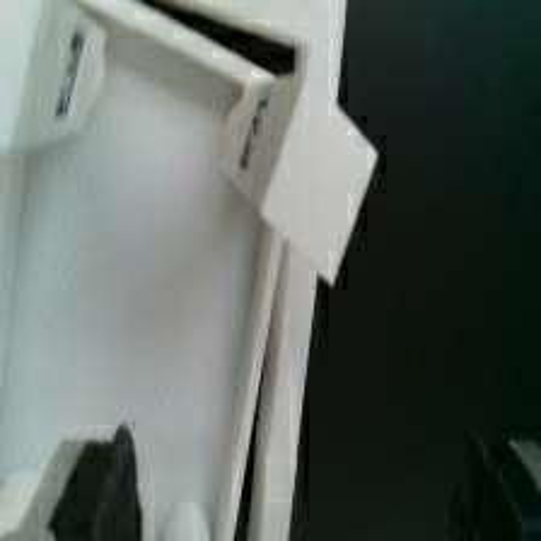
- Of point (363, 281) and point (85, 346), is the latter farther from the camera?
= nope
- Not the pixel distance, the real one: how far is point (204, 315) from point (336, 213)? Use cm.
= 14.4
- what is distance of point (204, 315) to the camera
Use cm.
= 25.5
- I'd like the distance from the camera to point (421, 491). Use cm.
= 32.3
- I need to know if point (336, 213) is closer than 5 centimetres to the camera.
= nope
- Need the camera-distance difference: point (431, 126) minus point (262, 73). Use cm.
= 6.2
